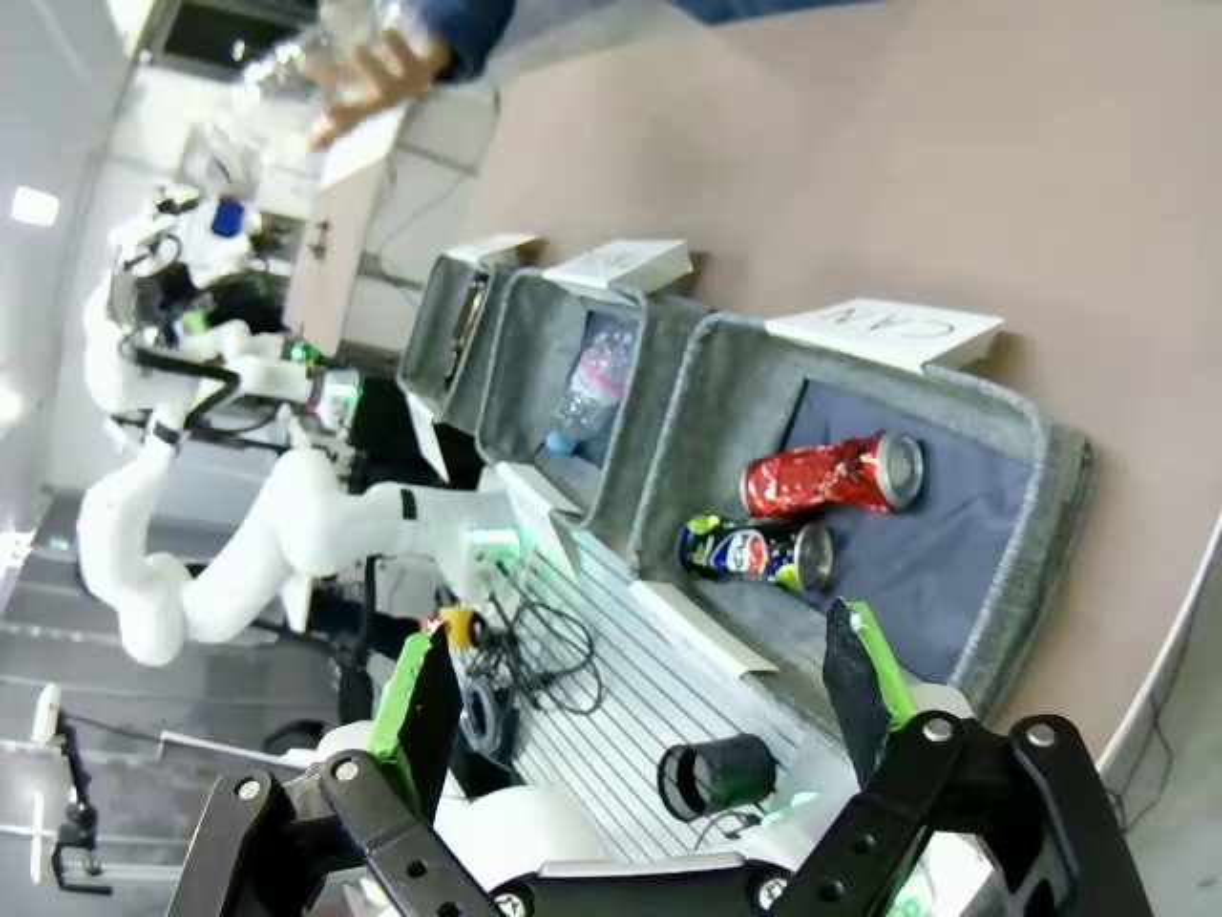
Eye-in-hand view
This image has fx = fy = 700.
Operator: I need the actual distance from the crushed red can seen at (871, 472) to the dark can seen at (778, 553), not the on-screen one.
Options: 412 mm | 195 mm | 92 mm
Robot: 92 mm
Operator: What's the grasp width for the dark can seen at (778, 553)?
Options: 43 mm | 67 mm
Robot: 43 mm
